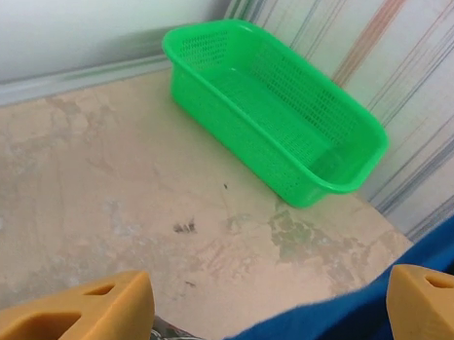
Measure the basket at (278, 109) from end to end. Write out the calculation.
Physical size ~ 37.4 cm
Edges: (170, 30), (362, 183)
Size in pixels = sqrt((362 - 170)**2 + (183 - 30)**2) = 246 px
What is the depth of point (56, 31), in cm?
58.4
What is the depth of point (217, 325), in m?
0.409
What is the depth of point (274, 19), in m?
0.753
